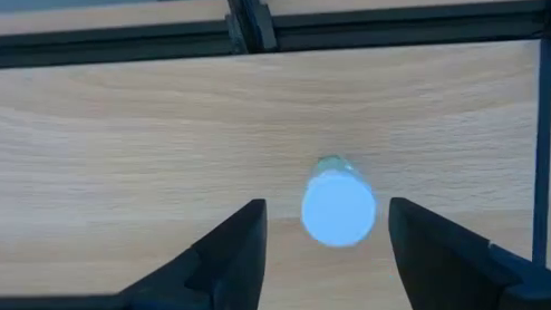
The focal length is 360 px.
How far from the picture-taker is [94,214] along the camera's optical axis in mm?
205

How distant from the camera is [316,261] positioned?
19.1cm

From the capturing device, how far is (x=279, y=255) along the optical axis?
193mm

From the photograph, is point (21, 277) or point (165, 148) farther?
point (21, 277)

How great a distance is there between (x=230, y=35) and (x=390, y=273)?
0.155 m

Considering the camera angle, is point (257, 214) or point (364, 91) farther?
point (364, 91)

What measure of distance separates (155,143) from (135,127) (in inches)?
0.52

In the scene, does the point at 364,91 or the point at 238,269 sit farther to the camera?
the point at 364,91

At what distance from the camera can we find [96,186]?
0.203m

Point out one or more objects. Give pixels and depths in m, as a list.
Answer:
- shelf (110, 145): 0.198 m
- white cap (338, 210): 0.126 m

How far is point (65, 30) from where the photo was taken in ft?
0.712

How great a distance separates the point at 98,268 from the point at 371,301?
0.153 m

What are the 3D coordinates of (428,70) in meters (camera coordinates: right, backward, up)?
(0.074, -0.170, 0.041)

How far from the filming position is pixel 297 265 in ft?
0.632

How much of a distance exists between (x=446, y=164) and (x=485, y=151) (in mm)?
20

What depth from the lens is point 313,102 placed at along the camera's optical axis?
0.179 metres

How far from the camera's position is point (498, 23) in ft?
0.610

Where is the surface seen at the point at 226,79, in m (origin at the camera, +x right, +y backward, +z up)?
(-0.024, -0.184, 0.038)
